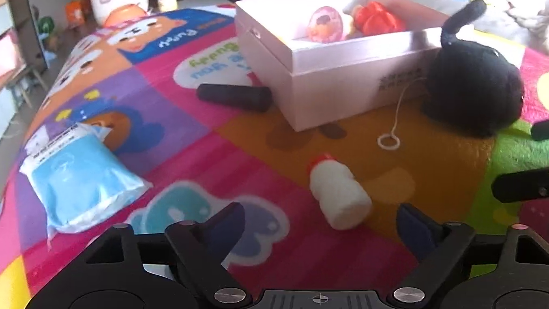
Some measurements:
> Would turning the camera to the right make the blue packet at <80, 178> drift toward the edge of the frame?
yes
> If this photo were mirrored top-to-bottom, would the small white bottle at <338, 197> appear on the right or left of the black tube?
right
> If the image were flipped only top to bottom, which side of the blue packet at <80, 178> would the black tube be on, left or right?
right
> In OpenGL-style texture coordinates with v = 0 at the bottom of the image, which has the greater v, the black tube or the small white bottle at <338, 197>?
the black tube
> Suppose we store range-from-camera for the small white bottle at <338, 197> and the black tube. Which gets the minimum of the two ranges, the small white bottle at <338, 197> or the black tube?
the small white bottle
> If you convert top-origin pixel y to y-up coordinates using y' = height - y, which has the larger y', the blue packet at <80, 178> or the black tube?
the black tube
